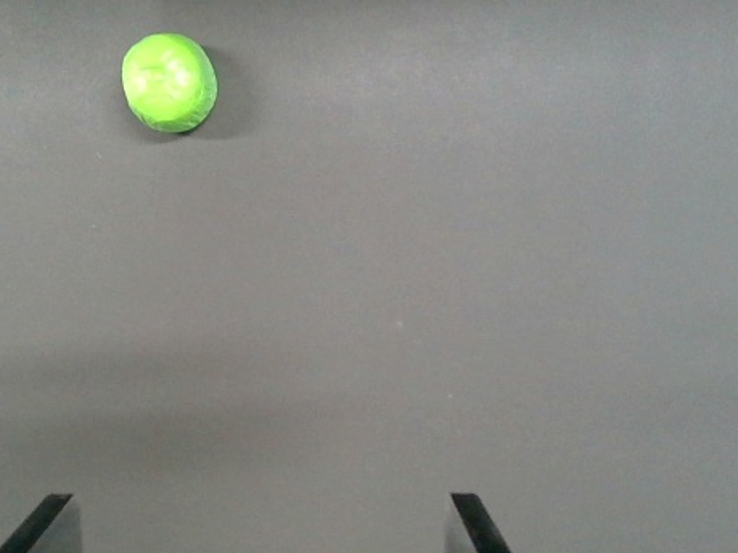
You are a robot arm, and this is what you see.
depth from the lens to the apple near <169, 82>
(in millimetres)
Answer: Depth: 463mm.
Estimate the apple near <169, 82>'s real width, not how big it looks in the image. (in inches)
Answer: I'd estimate 3.1in.
